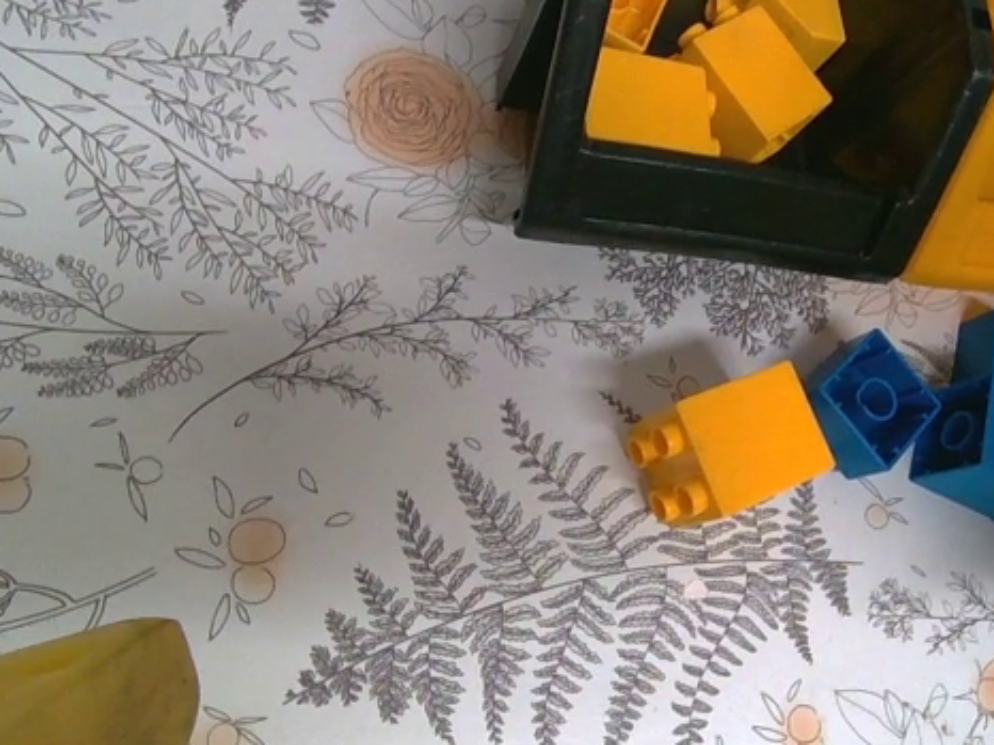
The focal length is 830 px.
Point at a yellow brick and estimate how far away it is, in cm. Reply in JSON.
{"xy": [743, 442], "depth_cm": 21.5}
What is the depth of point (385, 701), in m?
0.198
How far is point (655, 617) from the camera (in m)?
0.226
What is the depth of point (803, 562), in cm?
24.7
